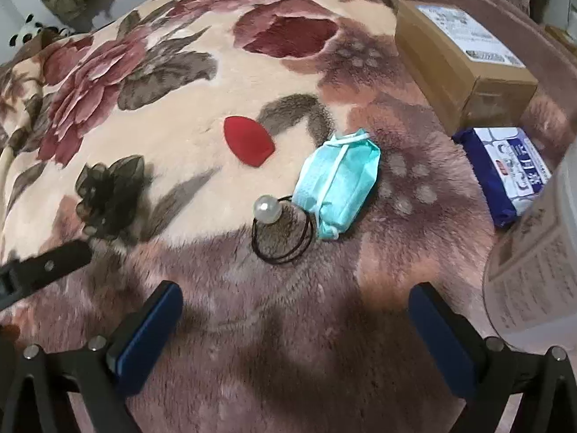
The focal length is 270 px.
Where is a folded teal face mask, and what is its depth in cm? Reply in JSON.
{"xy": [338, 185], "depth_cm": 17.0}
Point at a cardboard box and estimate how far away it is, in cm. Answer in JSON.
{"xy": [460, 59], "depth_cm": 17.0}
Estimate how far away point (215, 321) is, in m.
0.213
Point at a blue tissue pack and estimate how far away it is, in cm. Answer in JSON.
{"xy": [504, 169], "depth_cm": 17.3}
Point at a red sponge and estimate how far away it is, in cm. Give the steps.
Location: (250, 145)
Edge pixels: (232, 152), (262, 124)
Size in pixels = sqrt((262 - 232)**2 + (152 - 124)**2) = 41 px
Actual size ~ 3.9 cm
Distance = focal length * actual size / size in pixels = 270 * 3.9 / 41 = 25.7 cm
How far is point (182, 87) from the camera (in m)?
0.343
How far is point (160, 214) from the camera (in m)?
0.252
